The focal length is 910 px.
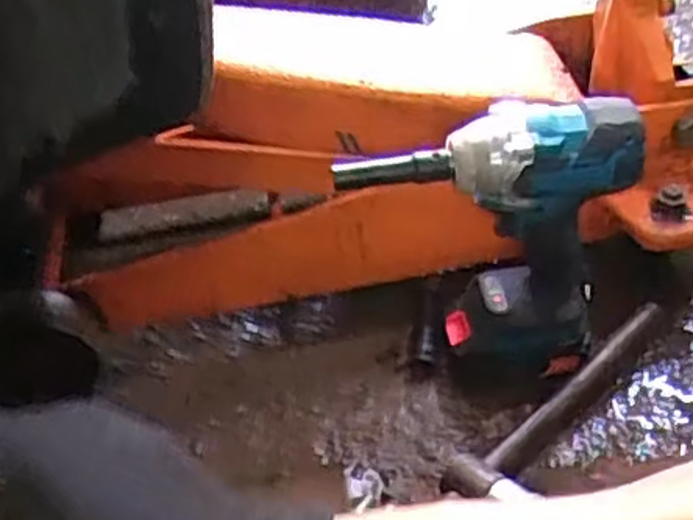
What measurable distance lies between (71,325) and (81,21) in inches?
16.32

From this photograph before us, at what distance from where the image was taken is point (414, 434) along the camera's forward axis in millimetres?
696

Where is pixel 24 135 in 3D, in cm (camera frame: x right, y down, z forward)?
(-13.8, -5.3, 42.7)

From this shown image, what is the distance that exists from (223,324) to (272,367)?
63 mm

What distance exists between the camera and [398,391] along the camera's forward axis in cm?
72.8

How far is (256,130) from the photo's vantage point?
2.319ft

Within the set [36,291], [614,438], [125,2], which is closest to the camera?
[125,2]

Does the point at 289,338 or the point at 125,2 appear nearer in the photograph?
the point at 125,2

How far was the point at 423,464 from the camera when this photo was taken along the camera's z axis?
67.6 centimetres

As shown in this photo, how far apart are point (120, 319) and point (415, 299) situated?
248 millimetres

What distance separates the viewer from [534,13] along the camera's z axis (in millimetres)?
2445

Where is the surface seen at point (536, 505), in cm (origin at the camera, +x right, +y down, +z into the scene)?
(6.3, 8.2, 29.4)

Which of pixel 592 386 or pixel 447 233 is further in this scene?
pixel 447 233

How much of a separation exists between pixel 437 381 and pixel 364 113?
21.9 cm

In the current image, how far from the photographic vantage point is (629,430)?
26.41 inches

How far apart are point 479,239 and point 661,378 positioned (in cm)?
20.0

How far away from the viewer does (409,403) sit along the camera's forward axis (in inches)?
28.29

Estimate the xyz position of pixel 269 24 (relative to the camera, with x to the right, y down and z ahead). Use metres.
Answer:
(-0.062, -0.195, 0.795)

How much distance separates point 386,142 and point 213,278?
18.4 centimetres

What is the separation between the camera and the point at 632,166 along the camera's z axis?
587 millimetres

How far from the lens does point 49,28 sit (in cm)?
40.0

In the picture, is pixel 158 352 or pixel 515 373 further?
pixel 158 352

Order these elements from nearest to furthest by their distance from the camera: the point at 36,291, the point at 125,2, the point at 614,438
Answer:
the point at 125,2, the point at 614,438, the point at 36,291
